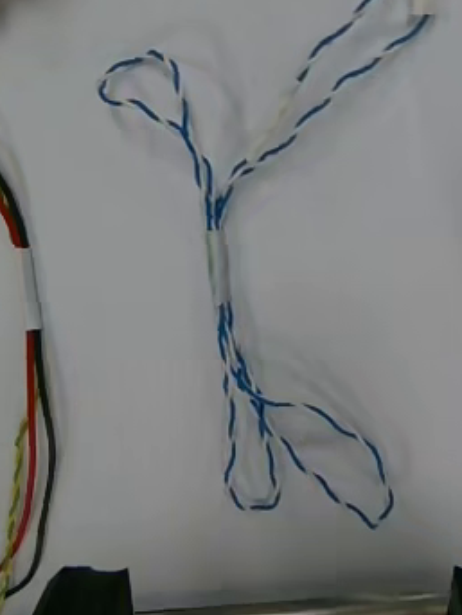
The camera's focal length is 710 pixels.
Input: How much more remote from the camera is the point at (115, 376) than the point at (457, 124)? A rough figure will do.
Output: by 2 in
Input: How much more remote from the camera is the point at (130, 317) than the point at (216, 65)? A rough figure will do.
Output: by 1 in
Input: How far does the camera sit from the point at (265, 54)? A rough figure will do.
Output: 7 in or so.
Input: What depth does the camera see the point at (414, 398) at? A rough figure will do.
Output: Estimated at 7 in.
Input: Let me check the distance from the point at (130, 317) to the point at (457, 124). A rough figure will do.
Output: I'd say 4 in.
